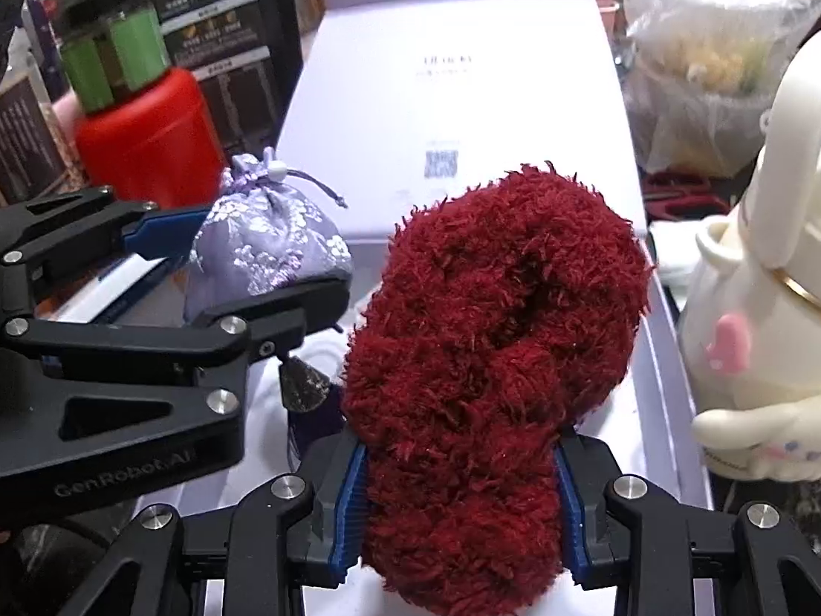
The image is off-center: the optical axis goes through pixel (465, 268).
(1) Report the vector from the camera to the white kettle-shaped toy as three numbers in cm, with axes x right, y down, z forward.
Solution: (10.8, 0.3, 10.7)
(2) What is the position of the dark red fuzzy scrunchie expressed in the camera frame? Axes: x right, y down, z forward. Answer in cm.
Solution: (1.0, 0.5, 8.6)
